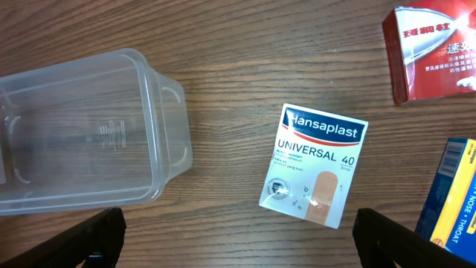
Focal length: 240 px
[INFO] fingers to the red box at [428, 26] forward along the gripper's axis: 16 centimeters.
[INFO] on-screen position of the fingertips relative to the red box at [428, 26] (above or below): Below.
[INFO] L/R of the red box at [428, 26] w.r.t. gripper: Right.
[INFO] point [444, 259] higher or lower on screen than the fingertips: Lower.
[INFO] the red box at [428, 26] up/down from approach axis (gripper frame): Up 7 centimeters.
